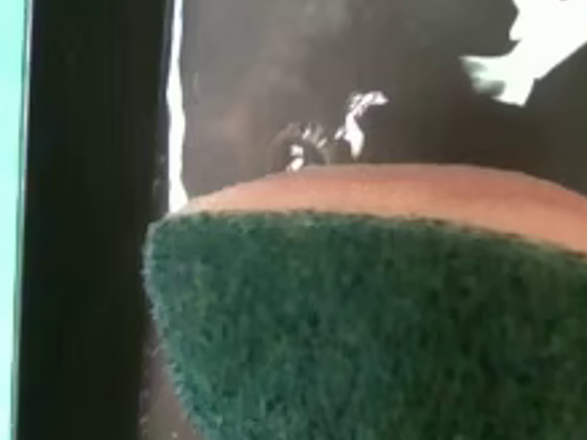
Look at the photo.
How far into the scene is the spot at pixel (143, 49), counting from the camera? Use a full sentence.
The spot at pixel (143, 49) appears at a camera distance of 0.162 m.
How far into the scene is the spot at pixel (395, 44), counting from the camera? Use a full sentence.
The spot at pixel (395, 44) appears at a camera distance of 0.162 m.
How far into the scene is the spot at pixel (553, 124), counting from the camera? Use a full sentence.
The spot at pixel (553, 124) appears at a camera distance of 0.157 m.
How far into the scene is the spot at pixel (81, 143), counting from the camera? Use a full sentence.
The spot at pixel (81, 143) appears at a camera distance of 0.148 m.
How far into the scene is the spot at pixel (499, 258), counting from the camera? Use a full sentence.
The spot at pixel (499, 258) appears at a camera distance of 0.064 m.
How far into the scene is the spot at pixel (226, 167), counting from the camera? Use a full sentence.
The spot at pixel (226, 167) appears at a camera distance of 0.170 m.
